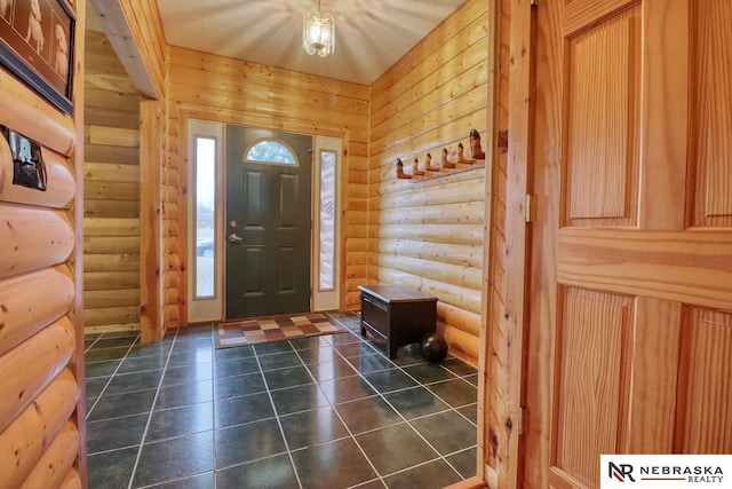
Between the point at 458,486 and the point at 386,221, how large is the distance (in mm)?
2874

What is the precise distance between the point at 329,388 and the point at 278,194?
2343 mm

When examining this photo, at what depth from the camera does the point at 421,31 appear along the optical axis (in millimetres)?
3111

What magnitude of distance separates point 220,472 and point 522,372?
1280 mm

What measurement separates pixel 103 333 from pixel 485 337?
348 centimetres

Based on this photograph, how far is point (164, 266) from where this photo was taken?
320cm

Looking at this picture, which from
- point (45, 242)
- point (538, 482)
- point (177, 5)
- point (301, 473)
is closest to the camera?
point (45, 242)

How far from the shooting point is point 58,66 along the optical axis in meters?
1.00

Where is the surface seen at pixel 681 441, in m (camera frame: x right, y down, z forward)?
(0.78, 0.49, 0.85)

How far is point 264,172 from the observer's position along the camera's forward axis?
376 centimetres

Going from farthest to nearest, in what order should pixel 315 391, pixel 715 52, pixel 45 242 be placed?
1. pixel 315 391
2. pixel 45 242
3. pixel 715 52

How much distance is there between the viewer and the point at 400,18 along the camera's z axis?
9.63 feet

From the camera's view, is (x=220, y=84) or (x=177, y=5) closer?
(x=177, y=5)

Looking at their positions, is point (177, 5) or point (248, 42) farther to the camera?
point (248, 42)

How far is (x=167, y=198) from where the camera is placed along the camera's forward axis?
11.0 feet

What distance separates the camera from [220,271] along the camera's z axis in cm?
360

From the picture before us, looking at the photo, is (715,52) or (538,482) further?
(538,482)

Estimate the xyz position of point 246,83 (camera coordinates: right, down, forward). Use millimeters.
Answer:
(-1287, -1737, 3668)

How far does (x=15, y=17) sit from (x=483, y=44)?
2.55 m

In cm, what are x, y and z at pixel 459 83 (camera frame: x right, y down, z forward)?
(75, -131, 276)

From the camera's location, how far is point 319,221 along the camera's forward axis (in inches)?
160

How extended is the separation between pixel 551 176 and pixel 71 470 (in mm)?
1809

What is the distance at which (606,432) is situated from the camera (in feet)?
3.25
